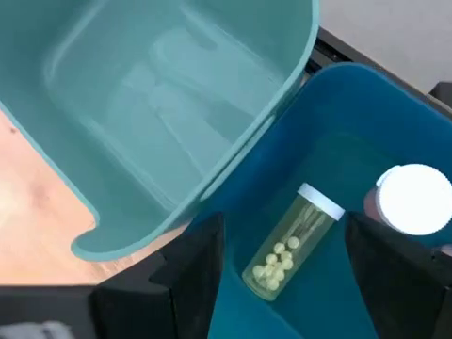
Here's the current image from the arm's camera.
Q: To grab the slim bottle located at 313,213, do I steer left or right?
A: right
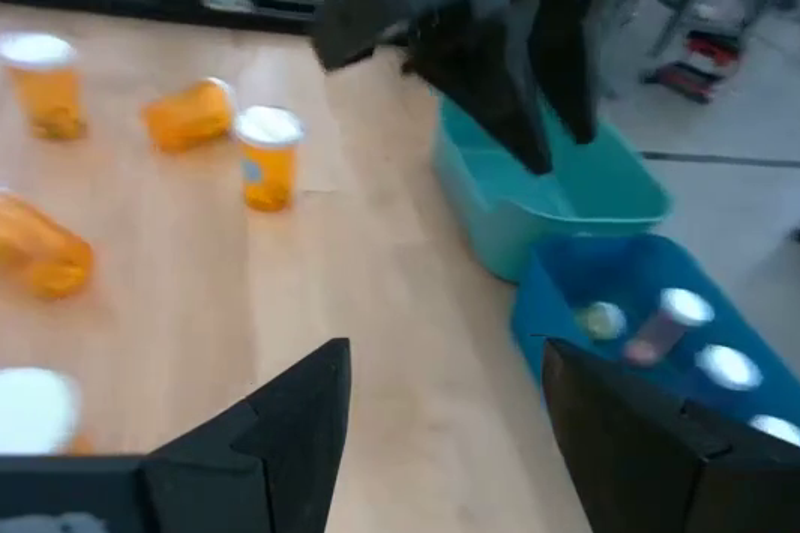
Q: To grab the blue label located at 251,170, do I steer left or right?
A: left
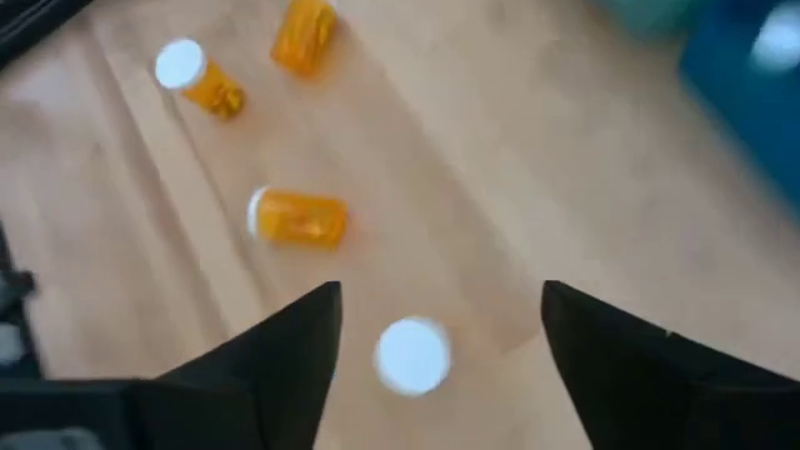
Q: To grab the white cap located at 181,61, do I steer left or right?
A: left
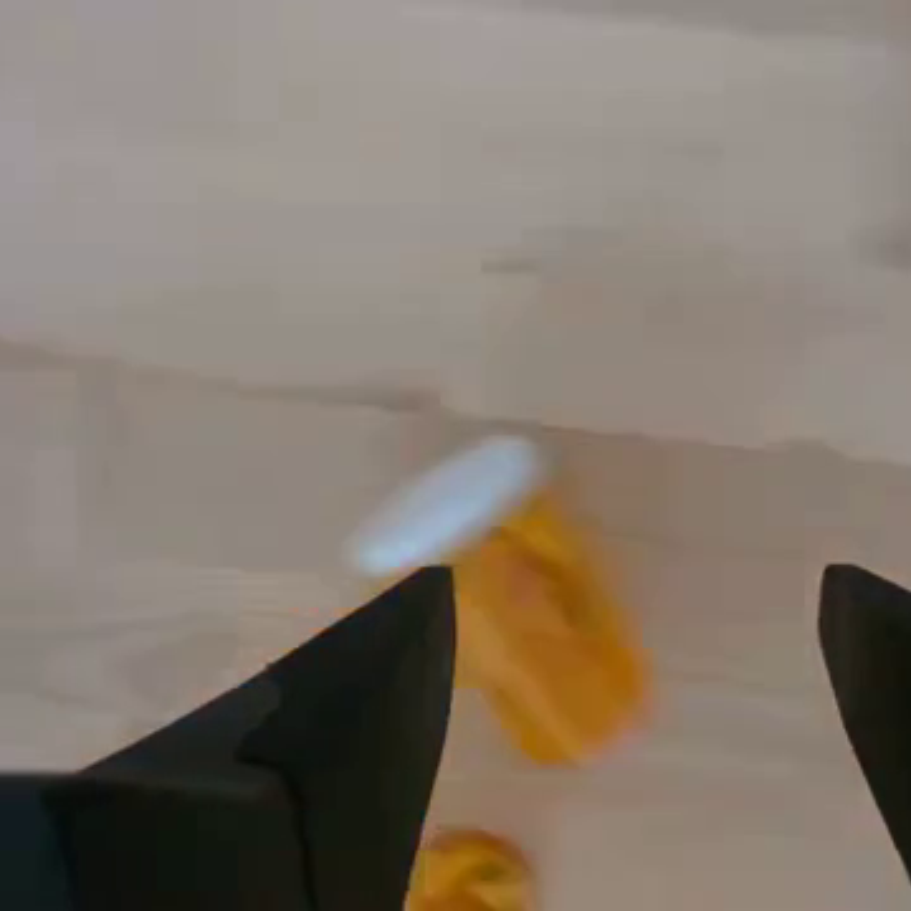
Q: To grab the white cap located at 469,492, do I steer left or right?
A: left
